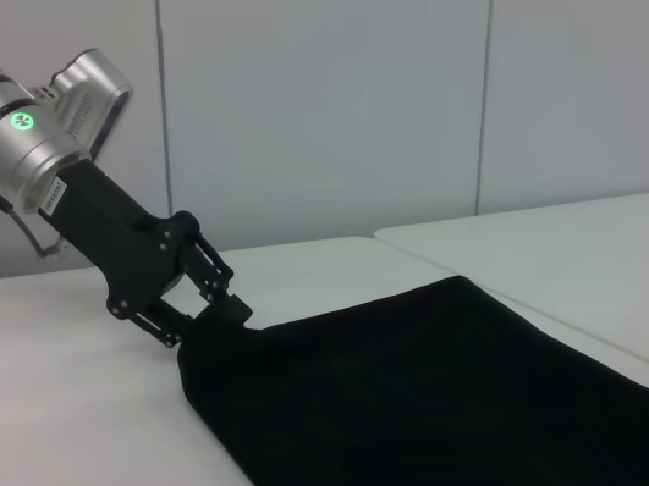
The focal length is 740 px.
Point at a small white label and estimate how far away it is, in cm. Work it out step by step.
Position in the image: (59, 188)
Endpoints: (44, 211), (62, 181)
Size in the image = √((62 − 44)² + (211 − 181)²) = 35 px
Real size ≈ 2.5 cm
Depth = focal length × real size / size in the image = 740 × 2.5 / 35 = 52.9 cm
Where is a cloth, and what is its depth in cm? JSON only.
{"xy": [414, 408], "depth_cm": 44.0}
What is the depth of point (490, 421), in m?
0.429
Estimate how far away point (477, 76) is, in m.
0.939
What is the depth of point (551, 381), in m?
0.482
